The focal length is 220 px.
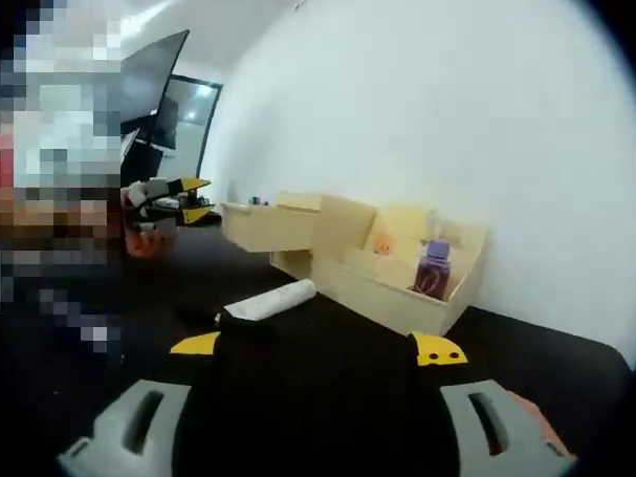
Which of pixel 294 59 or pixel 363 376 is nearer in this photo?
pixel 363 376

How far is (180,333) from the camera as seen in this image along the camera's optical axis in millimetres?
155

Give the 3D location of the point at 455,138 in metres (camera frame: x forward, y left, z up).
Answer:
(0.353, -0.278, 0.200)

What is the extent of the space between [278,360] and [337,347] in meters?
0.060

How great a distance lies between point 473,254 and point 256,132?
3.789 feet

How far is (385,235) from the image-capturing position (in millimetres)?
383

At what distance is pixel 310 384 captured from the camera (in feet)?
0.443

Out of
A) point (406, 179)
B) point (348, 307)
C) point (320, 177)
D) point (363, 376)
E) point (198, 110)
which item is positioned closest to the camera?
point (363, 376)

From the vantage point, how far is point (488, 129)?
29.4 cm

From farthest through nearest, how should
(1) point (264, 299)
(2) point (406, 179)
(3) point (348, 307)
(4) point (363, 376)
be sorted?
(2) point (406, 179) → (3) point (348, 307) → (1) point (264, 299) → (4) point (363, 376)

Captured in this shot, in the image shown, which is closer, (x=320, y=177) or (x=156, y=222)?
(x=156, y=222)

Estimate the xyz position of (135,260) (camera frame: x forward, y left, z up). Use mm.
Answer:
(285, 313, -40)

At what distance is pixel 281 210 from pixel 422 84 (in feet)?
1.494

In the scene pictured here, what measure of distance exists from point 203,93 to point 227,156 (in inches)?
62.52

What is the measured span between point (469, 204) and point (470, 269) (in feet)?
0.579

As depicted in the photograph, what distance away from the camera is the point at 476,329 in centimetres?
23.0

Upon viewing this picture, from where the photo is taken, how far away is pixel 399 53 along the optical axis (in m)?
0.427

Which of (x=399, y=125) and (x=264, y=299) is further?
(x=399, y=125)

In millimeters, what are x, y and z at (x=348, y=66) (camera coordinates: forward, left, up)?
(576, -101, 578)

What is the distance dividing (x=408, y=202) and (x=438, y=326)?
0.314 m

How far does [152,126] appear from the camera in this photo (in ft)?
2.688

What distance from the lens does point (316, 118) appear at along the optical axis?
2.251 ft

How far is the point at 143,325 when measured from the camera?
0.472ft
